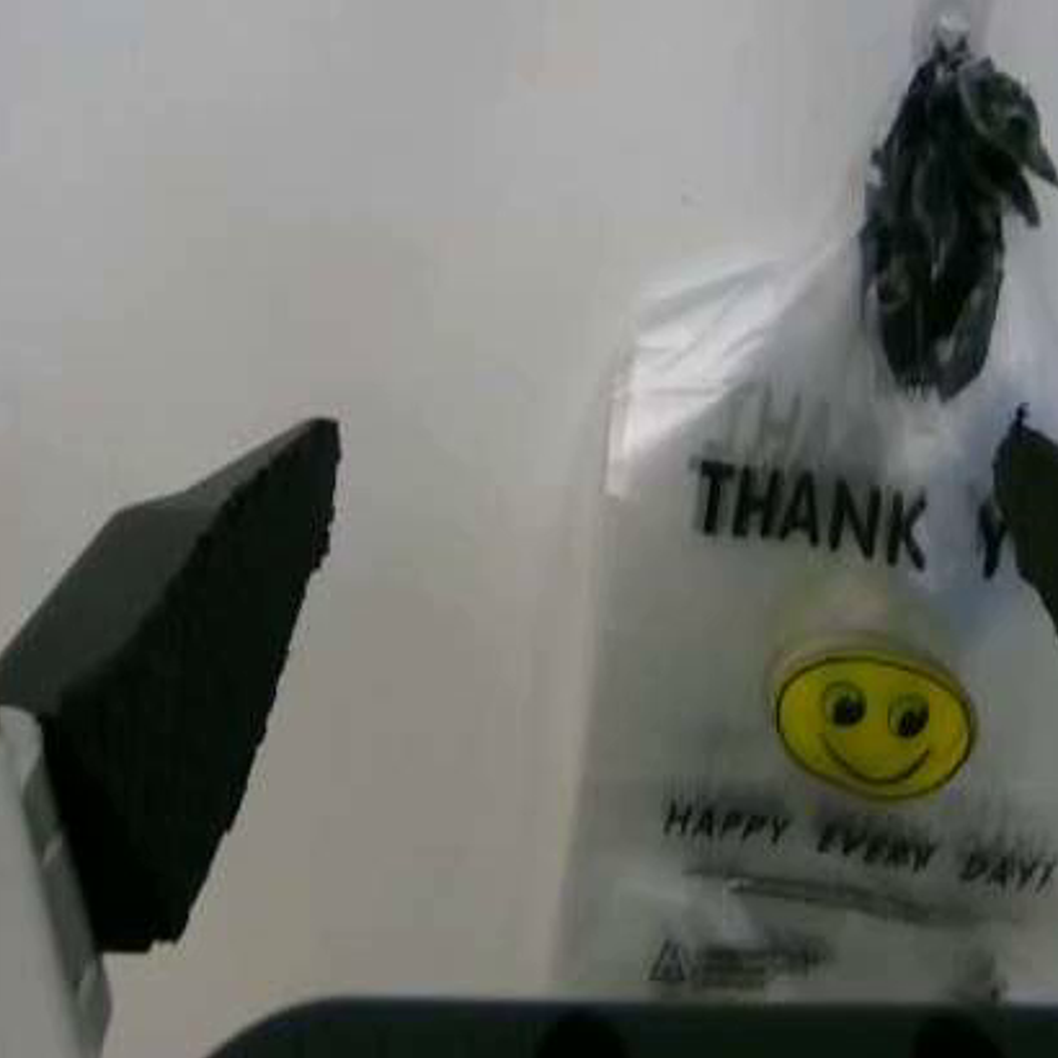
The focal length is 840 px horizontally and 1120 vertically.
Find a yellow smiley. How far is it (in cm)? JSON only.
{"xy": [876, 721], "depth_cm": 44.8}
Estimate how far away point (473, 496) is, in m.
0.452
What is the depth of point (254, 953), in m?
0.482
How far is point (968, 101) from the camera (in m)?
0.415
